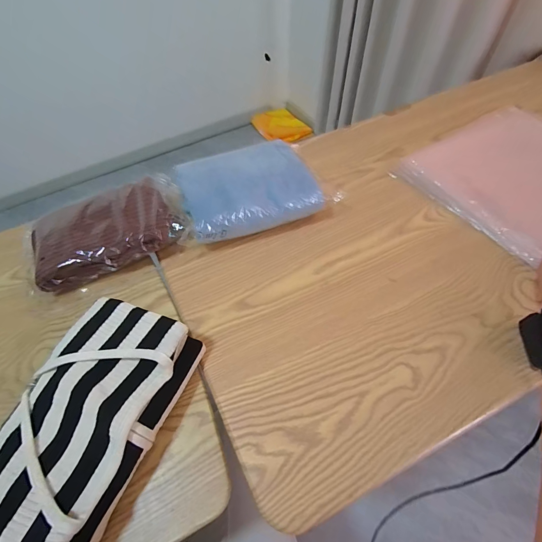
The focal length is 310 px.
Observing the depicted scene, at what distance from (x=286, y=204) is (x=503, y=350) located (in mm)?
359

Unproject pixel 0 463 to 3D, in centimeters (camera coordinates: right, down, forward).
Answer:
(-28.8, 20.5, 30.3)

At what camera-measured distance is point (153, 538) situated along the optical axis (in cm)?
30.8

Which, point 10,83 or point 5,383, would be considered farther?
point 10,83

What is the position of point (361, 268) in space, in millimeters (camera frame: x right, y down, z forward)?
(141, -2, 500)

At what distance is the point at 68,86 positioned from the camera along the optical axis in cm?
141.2

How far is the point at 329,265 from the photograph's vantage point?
50.6 cm

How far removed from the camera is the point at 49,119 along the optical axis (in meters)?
1.429

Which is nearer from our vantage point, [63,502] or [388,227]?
[63,502]

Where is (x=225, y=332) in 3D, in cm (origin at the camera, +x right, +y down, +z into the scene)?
(-6.6, 9.0, 44.1)

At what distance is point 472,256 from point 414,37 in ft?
3.247

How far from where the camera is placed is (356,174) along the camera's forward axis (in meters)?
0.642

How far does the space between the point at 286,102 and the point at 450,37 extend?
4.070 ft

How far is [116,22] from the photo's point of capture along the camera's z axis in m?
1.414

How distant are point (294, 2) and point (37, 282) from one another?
6.692 ft

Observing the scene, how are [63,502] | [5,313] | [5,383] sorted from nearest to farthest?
1. [63,502]
2. [5,383]
3. [5,313]

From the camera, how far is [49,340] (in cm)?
44.2

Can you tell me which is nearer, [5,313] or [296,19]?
[5,313]

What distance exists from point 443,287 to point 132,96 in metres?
1.832

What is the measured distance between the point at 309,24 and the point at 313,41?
84 mm

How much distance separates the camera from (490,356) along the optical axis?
16.48 inches

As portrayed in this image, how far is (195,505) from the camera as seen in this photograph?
32.6 cm

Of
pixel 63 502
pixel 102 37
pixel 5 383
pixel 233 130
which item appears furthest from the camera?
pixel 233 130
